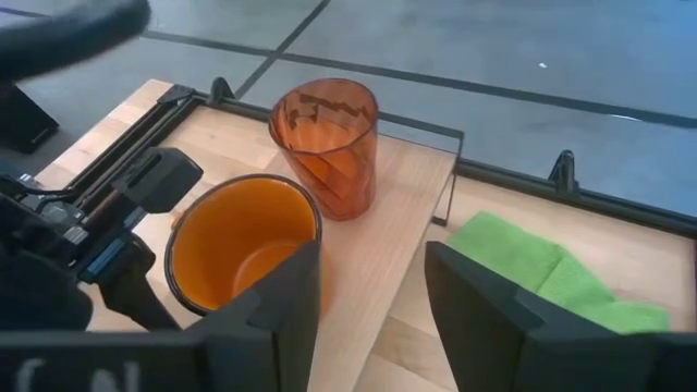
What distance is the orange mug at <247, 223> from the robot's fingertips? A rough figure will do. ~219 millimetres
